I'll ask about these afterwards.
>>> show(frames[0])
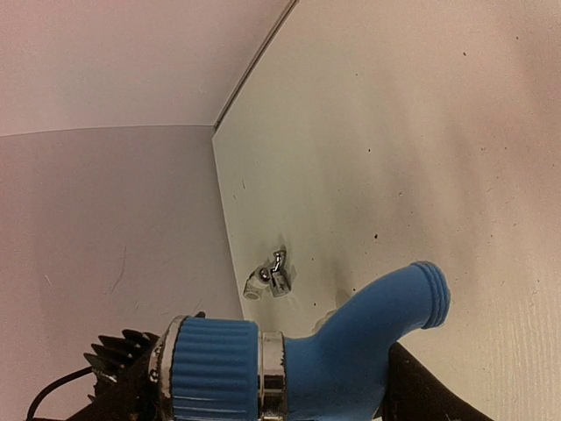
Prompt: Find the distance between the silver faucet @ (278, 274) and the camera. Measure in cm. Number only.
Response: 49.6

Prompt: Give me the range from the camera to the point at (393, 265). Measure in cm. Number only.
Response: 29.7

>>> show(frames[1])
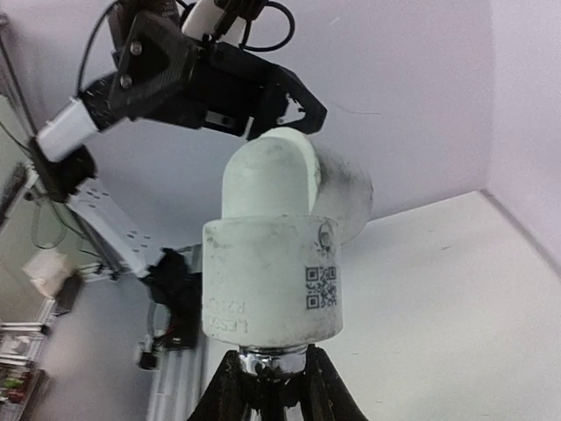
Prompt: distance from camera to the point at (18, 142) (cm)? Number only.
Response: 58.3

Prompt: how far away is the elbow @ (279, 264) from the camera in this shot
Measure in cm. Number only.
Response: 6.7

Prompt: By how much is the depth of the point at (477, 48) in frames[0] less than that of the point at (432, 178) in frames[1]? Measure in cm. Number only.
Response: 48.6

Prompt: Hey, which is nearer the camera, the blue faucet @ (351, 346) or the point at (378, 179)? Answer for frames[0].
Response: blue faucet @ (351, 346)

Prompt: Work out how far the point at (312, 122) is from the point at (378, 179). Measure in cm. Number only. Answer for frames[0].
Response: 14.2

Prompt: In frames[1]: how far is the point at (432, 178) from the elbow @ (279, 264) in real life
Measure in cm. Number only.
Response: 72.4

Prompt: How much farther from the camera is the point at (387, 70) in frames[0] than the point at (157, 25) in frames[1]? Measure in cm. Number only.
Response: 13.3

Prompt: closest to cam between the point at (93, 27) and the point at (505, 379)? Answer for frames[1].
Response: point at (505, 379)

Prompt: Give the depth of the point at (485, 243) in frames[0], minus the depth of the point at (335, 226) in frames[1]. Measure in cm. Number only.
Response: 12.7

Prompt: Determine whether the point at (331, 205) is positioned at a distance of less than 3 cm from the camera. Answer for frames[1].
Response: Nope

